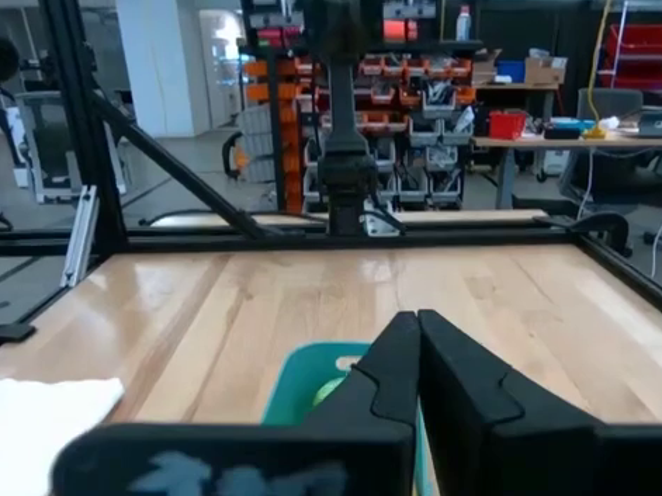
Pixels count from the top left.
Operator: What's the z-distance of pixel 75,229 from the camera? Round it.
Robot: Looks like 2 ft.
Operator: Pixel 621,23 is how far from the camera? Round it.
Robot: Maybe 11 ft.
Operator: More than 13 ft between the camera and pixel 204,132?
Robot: Yes
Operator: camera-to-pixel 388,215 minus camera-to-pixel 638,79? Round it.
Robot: My estimate is -9 ft.
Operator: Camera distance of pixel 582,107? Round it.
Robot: Maybe 8 ft.
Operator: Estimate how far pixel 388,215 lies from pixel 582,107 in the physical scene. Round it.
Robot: It's about 8 ft.
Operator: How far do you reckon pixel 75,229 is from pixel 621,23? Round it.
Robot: Somewhere around 14 ft.
